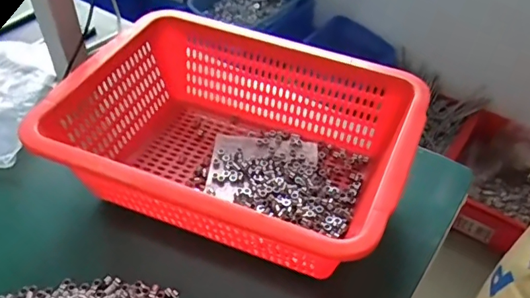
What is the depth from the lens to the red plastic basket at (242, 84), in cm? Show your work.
Opposite edges: (52, 89), (393, 214)
Physical size across the line of sight ≈ 33.5 cm
Apparent size = √((393 − 52)² + (214 − 89)²) = 363 px
Focal length ≈ 500 px
Depth = focal length × physical size ÷ apparent size = 500 × 33.5 ÷ 363 = 46.1 cm
